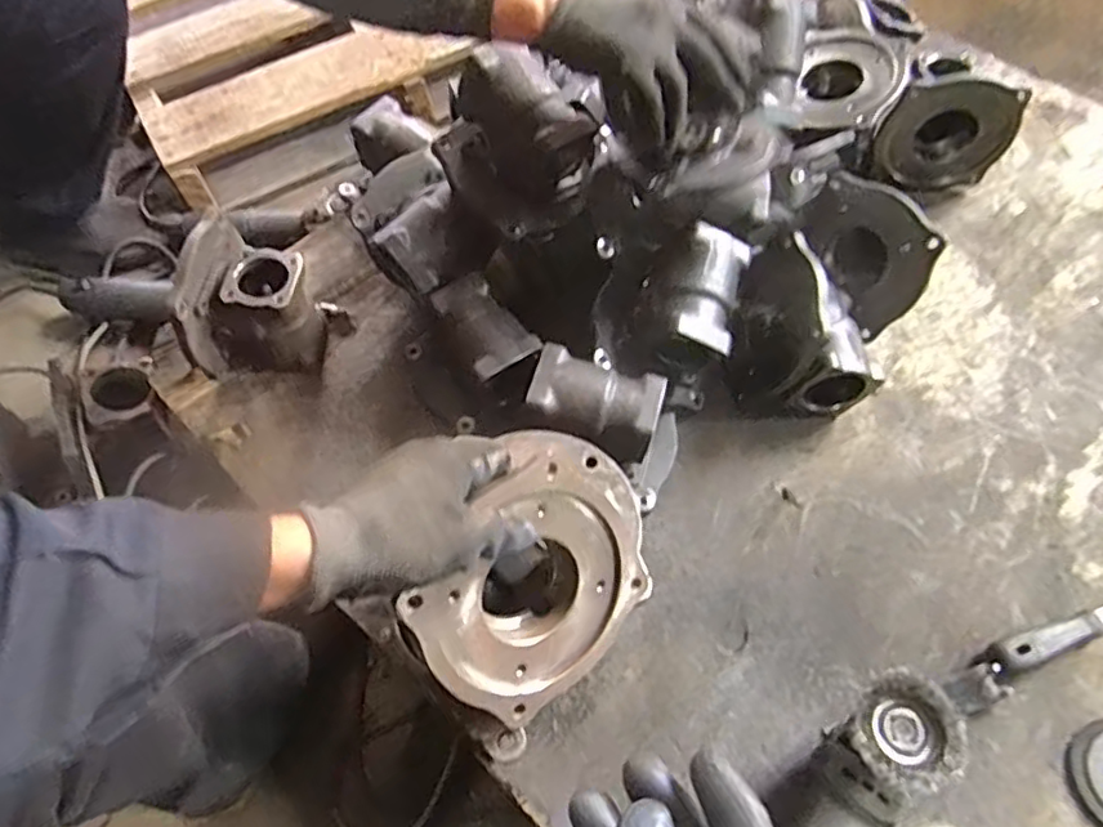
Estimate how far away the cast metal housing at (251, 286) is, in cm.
76.8
